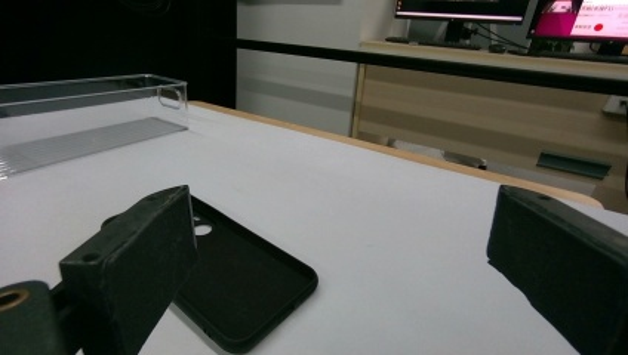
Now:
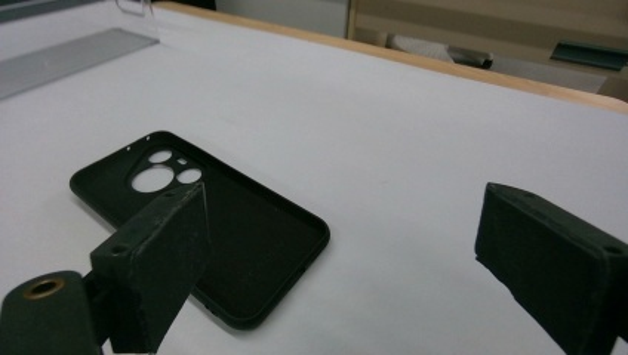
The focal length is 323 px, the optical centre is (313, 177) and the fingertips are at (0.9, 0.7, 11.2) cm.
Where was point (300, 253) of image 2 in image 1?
[290, 295]
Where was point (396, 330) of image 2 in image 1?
out of view
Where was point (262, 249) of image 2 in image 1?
[258, 289]
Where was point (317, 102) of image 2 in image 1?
[317, 181]
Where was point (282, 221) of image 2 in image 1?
[277, 269]
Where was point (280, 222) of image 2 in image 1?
[275, 269]
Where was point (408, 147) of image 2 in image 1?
[394, 219]
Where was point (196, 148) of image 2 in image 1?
[208, 206]
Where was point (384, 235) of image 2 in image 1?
[367, 287]
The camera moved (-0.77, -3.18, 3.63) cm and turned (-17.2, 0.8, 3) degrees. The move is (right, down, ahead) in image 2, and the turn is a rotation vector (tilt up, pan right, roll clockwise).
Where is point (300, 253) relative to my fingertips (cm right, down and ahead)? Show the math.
In image 1: (290, 295)
Lens distortion: small
With the camera's turn undone = (290, 295) rotated by (17.2, -0.8, -3) degrees = (290, 194)
Parallax in y = 194 - 253 = -59 px
Pixels from centre = 194 - 177 = 17 px
Depth = (focal length * move down - pixels from centre * move ahead) / parallax = (323 * (-3.18) - 17 * 3.63) / (-59) = (-1027.14 - 61.71) / (-59) = -1088.85 / (-59) = 18.5 cm
Right of the camera = (x - centre x) * depth / focal length = (300 - 313) * 18.5 / 323 = -0.7 cm
Down from the camera = (y - centre y) * depth / focal length = (253 - 177) * 18.5 / 323 = 4.4 cm
Offset = (right, down, depth) - fingertips = (-0.7, 4.4, 18.5) - (0.9, 0.7, 11.2) = (-1.6, 3.7, 7.3) cm
Would closing now pinch that exact spot? no
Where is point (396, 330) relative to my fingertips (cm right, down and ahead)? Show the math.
In image 1: out of view, so can't triangulate
Depth by eye ~ 15.6 cm
Right of the camera = (x - centre x) * depth / focal length = (396 - 313) * 15.6 / 323 = 4.0 cm
Down from the camera = (y - centre y) * depth / focal length = (330 - 177) * 15.6 / 323 = 7.4 cm
Offset = (right, down, depth) - fingertips = (4.0, 7.4, 15.6) - (0.9, 0.7, 11.2) = (3.1, 6.7, 4.4) cm
Would closing now pinch that exact spot? no
